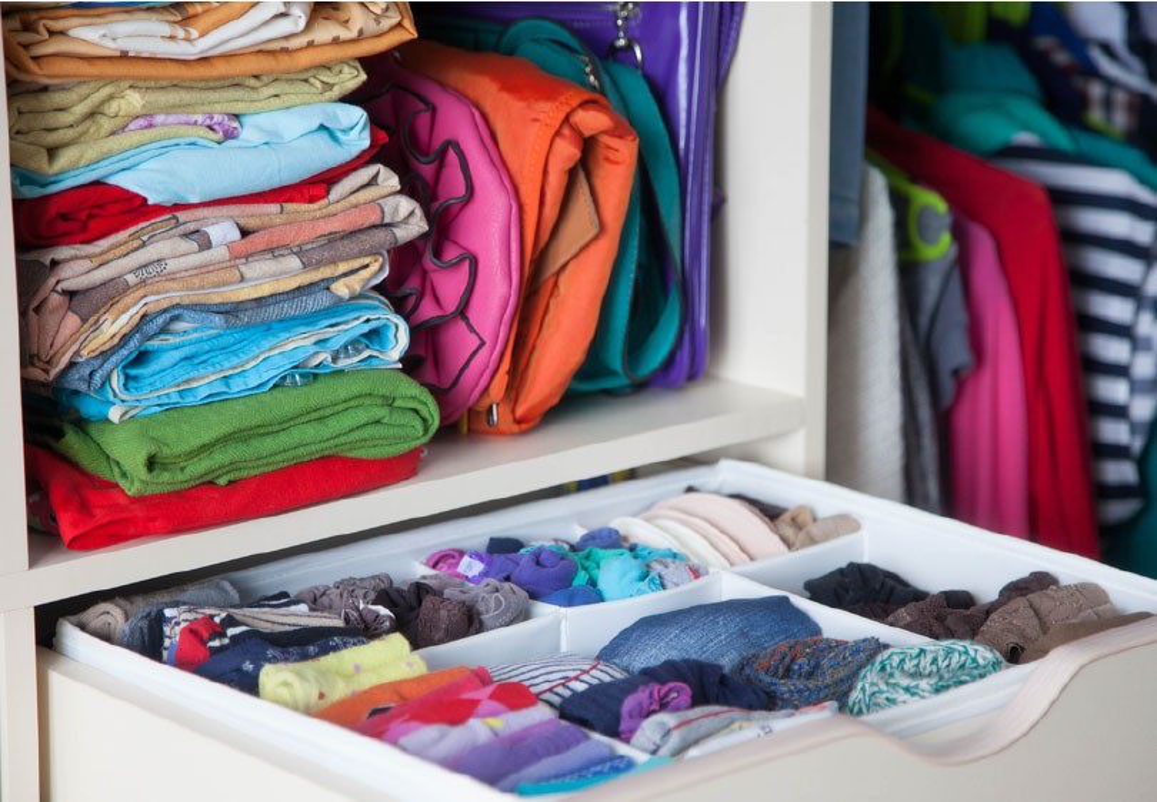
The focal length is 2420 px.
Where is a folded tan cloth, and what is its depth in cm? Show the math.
Location: (120, 102)
Opposite edges: (9, 136), (363, 73)
Span in the image = √((363 − 9)² + (136 − 73)²) = 360 px
True span ≈ 24.0 cm
Distance from the camera = focal length × true span ÷ span in the image = 2420 × 24.0 ÷ 360 = 161.3 cm
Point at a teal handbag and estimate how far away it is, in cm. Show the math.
Location: (649, 210)
Opposite edges: (552, 22), (663, 361)
Span in the image = √((663 − 552)² + (361 − 22)²) = 357 px
True span ≈ 29.0 cm
Distance from the camera = focal length × true span ÷ span in the image = 2420 × 29.0 ÷ 357 = 196.6 cm
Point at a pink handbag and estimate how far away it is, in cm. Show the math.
Location: (459, 236)
Opposite edges: (422, 76), (473, 401)
Span in the image = √((473 − 422)² + (401 − 76)²) = 329 px
True span ≈ 25.0 cm
Distance from the camera = focal length × true span ÷ span in the image = 2420 × 25.0 ÷ 329 = 183.9 cm
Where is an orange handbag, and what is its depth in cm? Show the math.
Location: (553, 216)
Opposite edges: (527, 62), (556, 401)
Span in the image = √((556 − 527)² + (401 − 62)²) = 340 px
True span ≈ 26.0 cm
Distance from the camera = focal length × true span ÷ span in the image = 2420 × 26.0 ÷ 340 = 185.1 cm
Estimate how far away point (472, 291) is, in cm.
181.5
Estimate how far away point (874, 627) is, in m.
1.695
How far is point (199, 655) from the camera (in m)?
1.576
